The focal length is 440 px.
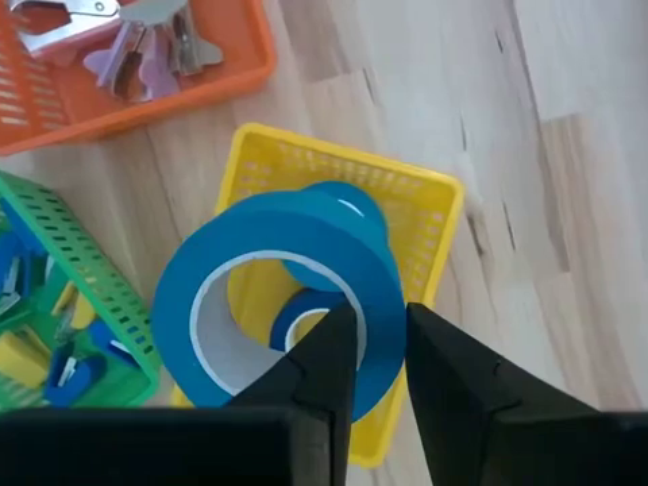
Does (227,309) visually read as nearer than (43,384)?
Yes

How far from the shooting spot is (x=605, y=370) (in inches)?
10.38

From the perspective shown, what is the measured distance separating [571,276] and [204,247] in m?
0.240

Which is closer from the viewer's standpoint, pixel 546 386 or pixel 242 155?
pixel 546 386

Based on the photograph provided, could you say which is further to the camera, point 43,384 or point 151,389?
point 43,384

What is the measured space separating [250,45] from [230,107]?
0.038 metres

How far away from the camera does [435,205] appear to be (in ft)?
0.752

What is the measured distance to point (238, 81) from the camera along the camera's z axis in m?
0.206

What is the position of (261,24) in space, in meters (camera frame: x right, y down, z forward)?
(-0.029, -0.101, 0.204)

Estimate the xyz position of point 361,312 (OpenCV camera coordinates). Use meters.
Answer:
(0.008, 0.016, 0.099)

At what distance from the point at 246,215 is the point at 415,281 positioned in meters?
0.151

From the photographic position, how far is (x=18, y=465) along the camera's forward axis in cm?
3.6

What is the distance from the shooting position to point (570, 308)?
0.262 meters

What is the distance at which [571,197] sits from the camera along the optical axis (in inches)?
10.06

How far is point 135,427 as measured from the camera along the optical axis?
0.035m

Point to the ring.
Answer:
(381, 313)

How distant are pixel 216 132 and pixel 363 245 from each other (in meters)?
0.199

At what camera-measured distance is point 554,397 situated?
5.9cm
